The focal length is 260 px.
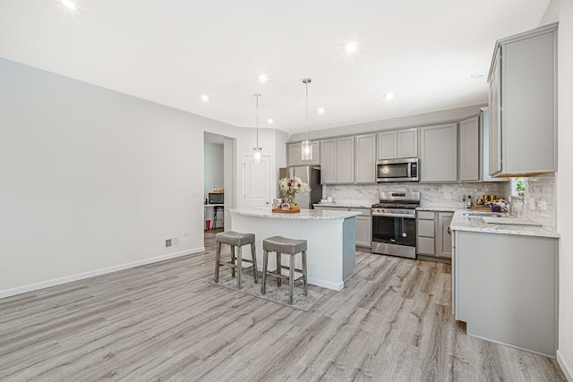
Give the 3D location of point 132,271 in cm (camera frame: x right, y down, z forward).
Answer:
(-237, 123, 398)

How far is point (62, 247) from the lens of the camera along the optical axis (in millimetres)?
3455

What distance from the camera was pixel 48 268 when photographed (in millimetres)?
3348

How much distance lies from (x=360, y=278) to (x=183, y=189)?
3.49 meters

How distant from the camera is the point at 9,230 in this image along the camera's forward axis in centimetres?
305

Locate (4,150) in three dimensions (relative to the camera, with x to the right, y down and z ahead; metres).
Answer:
(-3.28, -0.47, 3.02)

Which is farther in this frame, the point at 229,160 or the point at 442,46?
the point at 229,160

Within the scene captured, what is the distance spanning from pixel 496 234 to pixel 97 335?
3497mm

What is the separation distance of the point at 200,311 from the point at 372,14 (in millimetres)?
3250

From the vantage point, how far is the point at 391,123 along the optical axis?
209 inches

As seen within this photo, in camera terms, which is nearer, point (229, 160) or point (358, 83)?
point (358, 83)

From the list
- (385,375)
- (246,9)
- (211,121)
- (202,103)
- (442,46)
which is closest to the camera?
(385,375)

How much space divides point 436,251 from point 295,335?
3404 millimetres

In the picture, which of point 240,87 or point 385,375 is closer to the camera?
point 385,375

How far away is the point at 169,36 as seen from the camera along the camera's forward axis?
2.54 metres

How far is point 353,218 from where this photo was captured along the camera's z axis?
366 cm

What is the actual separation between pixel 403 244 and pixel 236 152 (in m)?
4.05

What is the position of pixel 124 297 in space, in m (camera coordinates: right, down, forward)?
(-1.89, 1.25, 3.05)

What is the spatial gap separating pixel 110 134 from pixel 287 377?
13.2 feet

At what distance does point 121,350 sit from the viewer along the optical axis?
6.77ft

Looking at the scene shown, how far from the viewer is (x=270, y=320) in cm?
252

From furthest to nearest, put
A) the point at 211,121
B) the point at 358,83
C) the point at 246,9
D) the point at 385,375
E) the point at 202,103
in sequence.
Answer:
the point at 211,121 → the point at 202,103 → the point at 358,83 → the point at 246,9 → the point at 385,375

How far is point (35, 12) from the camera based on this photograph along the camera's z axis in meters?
2.23
